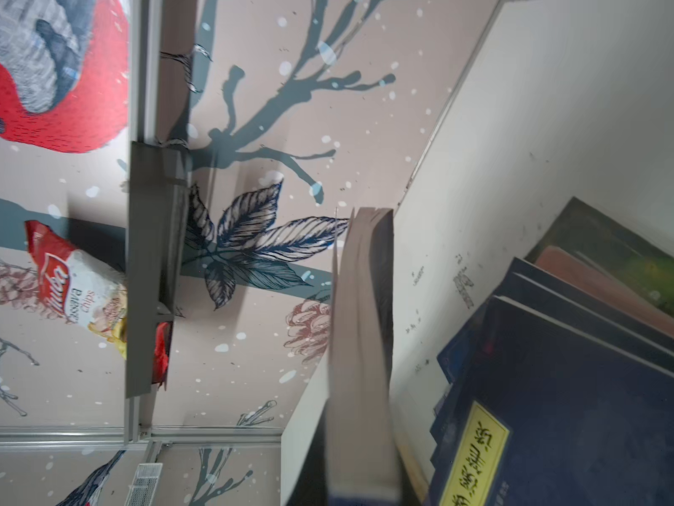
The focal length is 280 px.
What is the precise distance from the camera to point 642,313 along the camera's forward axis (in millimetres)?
162

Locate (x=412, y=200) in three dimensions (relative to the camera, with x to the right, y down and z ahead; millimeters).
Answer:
(132, -85, 485)

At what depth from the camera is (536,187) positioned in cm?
27.1

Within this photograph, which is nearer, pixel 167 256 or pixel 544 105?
pixel 544 105

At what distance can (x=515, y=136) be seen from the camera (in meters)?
0.304

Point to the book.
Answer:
(361,350)

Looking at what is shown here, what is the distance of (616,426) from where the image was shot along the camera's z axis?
147 mm

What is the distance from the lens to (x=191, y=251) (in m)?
0.579

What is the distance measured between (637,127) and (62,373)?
1059 millimetres

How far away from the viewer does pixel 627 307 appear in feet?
0.544

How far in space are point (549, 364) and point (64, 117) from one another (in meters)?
0.639

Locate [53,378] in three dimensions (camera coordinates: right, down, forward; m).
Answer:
(-0.662, 0.272, 0.702)

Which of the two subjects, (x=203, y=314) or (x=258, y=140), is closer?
(x=258, y=140)

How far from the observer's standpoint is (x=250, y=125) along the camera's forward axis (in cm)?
46.2

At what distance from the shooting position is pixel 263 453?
936mm

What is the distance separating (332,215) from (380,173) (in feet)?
0.395

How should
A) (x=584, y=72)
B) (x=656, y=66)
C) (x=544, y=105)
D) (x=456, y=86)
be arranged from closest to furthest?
(x=656, y=66) → (x=584, y=72) → (x=544, y=105) → (x=456, y=86)

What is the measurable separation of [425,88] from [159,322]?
1.786ft
